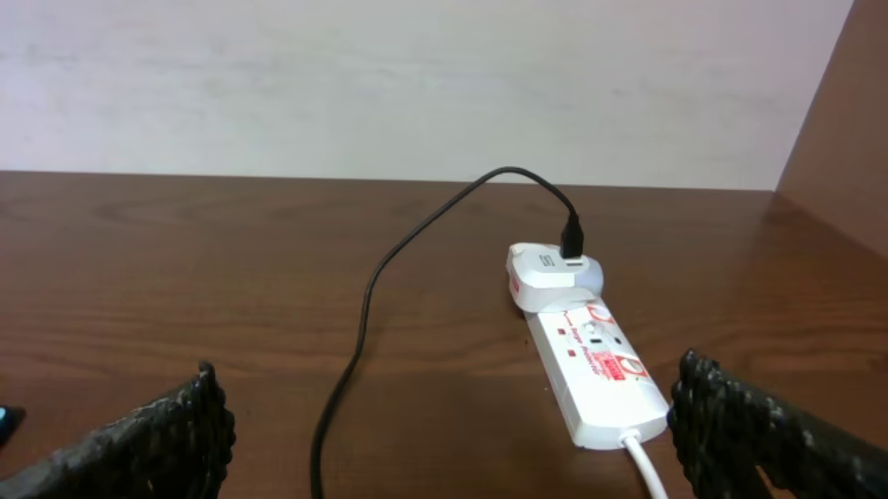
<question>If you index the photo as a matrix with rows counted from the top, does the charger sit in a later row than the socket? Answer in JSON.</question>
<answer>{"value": "no"}</answer>
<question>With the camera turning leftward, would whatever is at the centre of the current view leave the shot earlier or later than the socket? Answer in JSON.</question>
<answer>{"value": "later"}</answer>
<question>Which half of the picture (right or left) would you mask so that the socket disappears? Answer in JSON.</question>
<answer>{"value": "right"}</answer>
